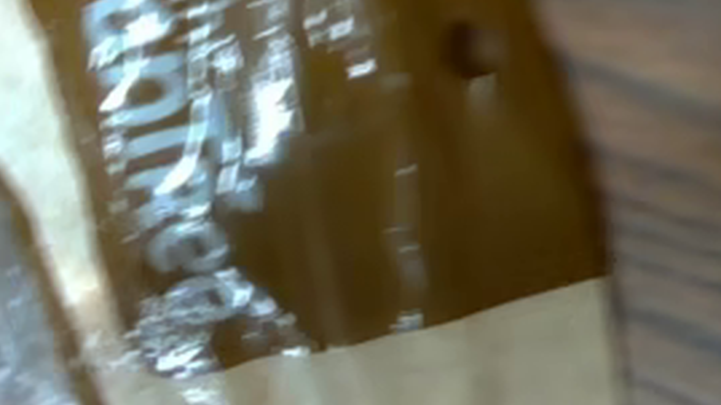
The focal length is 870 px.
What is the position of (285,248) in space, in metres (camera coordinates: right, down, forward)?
(-0.010, 0.006, 0.119)

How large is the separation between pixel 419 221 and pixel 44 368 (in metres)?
0.064

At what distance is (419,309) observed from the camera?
12.2 centimetres

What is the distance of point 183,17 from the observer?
11.1 cm

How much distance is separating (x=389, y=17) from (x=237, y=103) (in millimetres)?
23

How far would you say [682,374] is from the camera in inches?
4.85

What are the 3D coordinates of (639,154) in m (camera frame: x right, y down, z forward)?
(0.038, -0.007, 0.116)

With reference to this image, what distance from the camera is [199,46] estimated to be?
0.112m

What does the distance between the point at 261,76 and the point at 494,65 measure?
0.101 feet

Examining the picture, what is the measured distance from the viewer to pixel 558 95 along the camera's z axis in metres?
0.118

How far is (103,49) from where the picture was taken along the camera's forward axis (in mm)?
114

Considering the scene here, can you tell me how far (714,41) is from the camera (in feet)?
0.352

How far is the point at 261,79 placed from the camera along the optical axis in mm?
112

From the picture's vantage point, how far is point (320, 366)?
0.410 ft

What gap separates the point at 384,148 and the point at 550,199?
0.025m

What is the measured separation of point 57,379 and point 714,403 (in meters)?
0.097

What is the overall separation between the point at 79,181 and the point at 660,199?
8.0 cm

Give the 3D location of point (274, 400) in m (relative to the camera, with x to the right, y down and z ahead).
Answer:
(-0.012, 0.029, 0.129)
